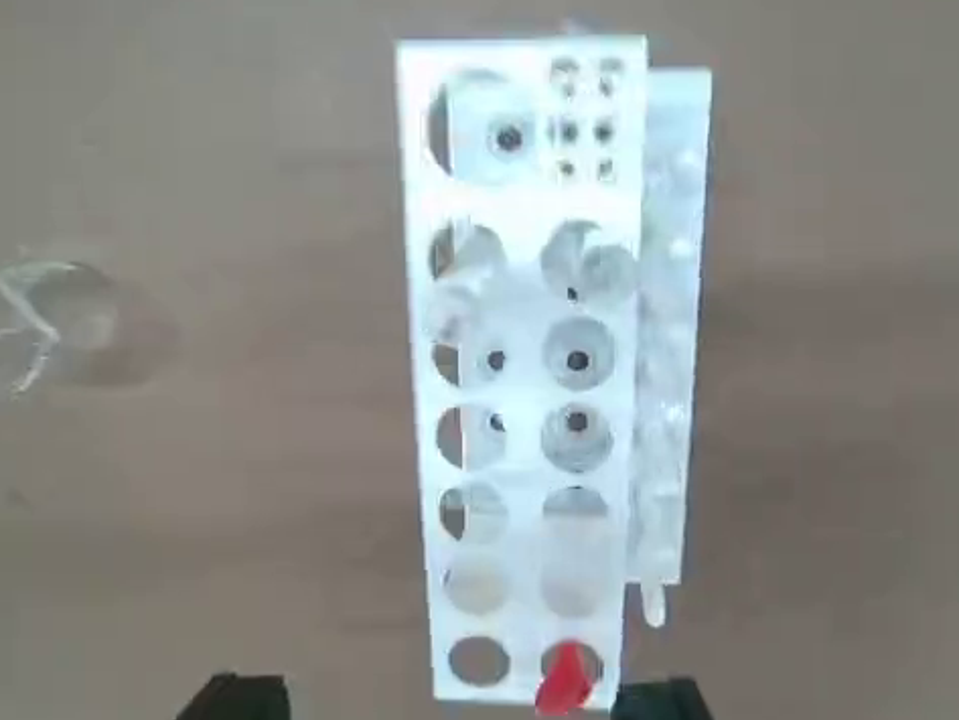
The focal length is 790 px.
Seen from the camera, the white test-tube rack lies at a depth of 24 cm.
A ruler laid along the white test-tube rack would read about 20 cm.
